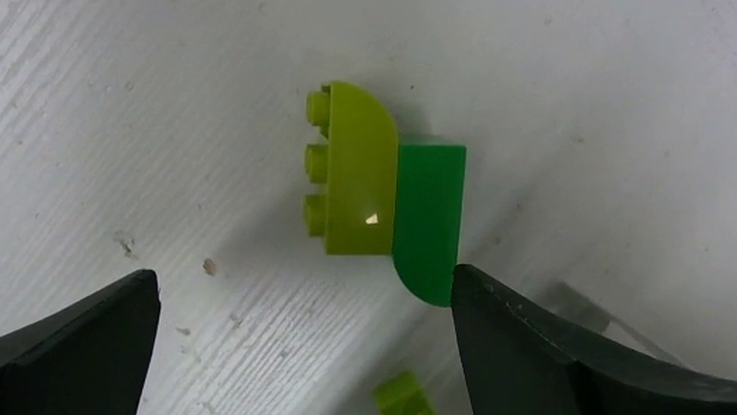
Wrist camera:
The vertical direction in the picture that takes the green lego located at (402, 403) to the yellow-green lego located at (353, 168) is up.
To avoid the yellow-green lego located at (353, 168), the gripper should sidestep left.
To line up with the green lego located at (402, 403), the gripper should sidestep right.
